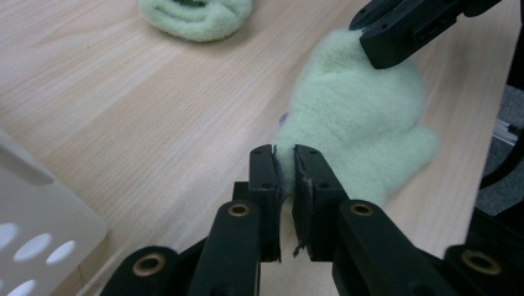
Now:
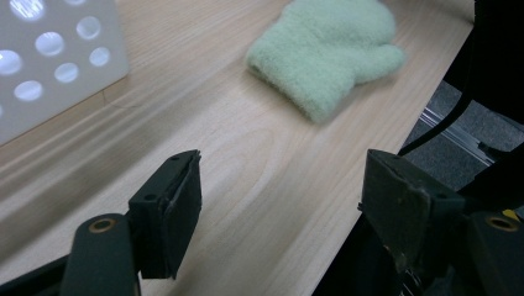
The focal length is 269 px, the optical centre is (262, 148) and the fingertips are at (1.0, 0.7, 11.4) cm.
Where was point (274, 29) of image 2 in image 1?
[284, 134]
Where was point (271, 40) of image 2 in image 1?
[284, 153]
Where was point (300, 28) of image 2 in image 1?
[319, 130]
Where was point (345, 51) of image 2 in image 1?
[372, 151]
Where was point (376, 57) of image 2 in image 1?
[407, 150]
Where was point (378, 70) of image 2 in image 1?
[411, 171]
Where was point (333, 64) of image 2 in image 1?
[359, 179]
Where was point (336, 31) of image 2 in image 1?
[363, 130]
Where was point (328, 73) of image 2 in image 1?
[353, 194]
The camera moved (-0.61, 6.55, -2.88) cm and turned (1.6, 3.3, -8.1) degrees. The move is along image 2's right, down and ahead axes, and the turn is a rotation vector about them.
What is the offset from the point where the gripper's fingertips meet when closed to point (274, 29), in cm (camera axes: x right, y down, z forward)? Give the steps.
Same point in image 1: (284, 134)
Lens distortion: small
With the camera's turn undone = (284, 134) rotated by (-1.6, -3.3, 8.1) degrees = (270, 144)
Disparity in y = 144 − 29 = 115 px
Pixels from centre = 144 − 148 = -4 px
Depth = (focal length × move down − pixels from centre × move ahead) ÷ disparity = (269 × 6.55 − (-4) × (-2.88)) ÷ 115 = (1761.95 − 11.52) ÷ 115 = 1750.43 ÷ 115 = 15.2 cm
Right of the camera = (x − centre x) × depth ÷ focal length = (274 − 262) × 15.2 ÷ 269 = 0.7 cm
Down from the camera = (y − centre y) × depth ÷ focal length = (29 − 148) × 15.2 ÷ 269 = -6.7 cm
Offset = (right, down, depth) − fingertips = (0.7, -6.7, 15.2) − (1.0, 0.7, 11.4) = (-0.3, -7.4, 3.8) cm
Would closing now pinch that exact spot? no
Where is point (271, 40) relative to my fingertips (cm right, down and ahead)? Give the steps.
Same point in image 1: (284, 153)
Lens distortion: small
With the camera's turn undone = (284, 153) rotated by (-1.6, -3.3, 8.1) degrees = (267, 162)
Disparity in y = 162 − 40 = 122 px
Pixels from centre = 162 − 148 = 14 px
Depth = (focal length × move down − pixels from centre × move ahead) ÷ disparity = (269 × 6.55 − 14 × (-2.88)) ÷ 122 = (1761.95 − (-40.32)) ÷ 122 = 1802.27 ÷ 122 = 14.8 cm
Right of the camera = (x − centre x) × depth ÷ focal length = (271 − 262) × 14.8 ÷ 269 = 0.5 cm
Down from the camera = (y − centre y) × depth ÷ focal length = (40 − 148) × 14.8 ÷ 269 = -5.9 cm
Offset = (right, down, depth) − fingertips = (0.5, -5.9, 14.8) − (1.0, 0.7, 11.4) = (-0.5, -6.6, 3.4) cm
Would closing now pinch that exact spot? no
